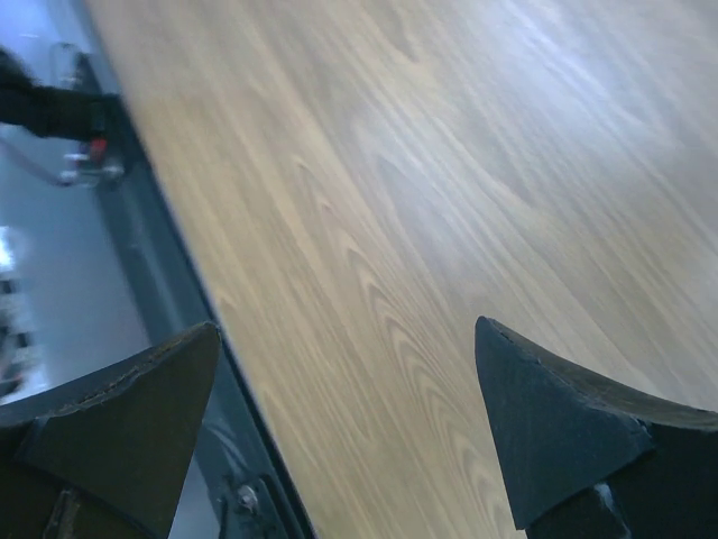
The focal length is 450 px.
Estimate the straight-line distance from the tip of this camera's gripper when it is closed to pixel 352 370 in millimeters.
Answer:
230

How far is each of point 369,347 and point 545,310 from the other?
14.2cm

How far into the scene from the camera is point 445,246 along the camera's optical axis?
312 millimetres

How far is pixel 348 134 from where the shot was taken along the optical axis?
1.165 ft

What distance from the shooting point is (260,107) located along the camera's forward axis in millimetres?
414

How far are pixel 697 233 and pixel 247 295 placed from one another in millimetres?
365

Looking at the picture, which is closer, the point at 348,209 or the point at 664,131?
the point at 664,131

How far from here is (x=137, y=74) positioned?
0.54 m

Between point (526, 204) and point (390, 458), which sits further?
point (390, 458)

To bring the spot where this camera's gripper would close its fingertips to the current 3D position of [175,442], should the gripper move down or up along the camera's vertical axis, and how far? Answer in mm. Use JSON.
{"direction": "down", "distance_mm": 25}

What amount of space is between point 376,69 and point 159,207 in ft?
1.07

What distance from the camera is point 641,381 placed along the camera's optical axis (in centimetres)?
24.5

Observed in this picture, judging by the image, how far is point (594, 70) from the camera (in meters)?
0.25

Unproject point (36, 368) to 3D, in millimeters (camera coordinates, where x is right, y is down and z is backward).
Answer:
(-619, 183, -835)

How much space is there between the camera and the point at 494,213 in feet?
0.95

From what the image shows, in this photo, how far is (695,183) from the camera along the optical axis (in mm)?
224

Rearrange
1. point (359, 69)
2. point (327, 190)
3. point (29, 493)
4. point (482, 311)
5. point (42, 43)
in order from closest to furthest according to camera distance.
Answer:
1. point (29, 493)
2. point (482, 311)
3. point (359, 69)
4. point (327, 190)
5. point (42, 43)

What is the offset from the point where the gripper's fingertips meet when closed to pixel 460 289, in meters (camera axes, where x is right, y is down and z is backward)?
(0.074, -0.008, -0.158)

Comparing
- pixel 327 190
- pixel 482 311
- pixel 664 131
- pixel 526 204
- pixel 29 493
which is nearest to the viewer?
pixel 29 493

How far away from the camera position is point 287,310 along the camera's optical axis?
0.41m

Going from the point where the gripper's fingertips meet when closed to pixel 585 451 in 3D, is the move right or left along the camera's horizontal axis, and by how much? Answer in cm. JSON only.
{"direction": "right", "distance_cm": 4.4}

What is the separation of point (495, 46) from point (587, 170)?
0.326 ft

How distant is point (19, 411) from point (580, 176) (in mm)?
272

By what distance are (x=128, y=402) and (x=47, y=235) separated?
0.82m

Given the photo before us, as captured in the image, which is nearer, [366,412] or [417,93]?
[417,93]

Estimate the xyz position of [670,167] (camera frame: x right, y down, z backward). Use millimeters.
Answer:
(162, -55, -230)

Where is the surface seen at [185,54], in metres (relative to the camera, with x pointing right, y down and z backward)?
(-0.191, -0.238, -0.479)
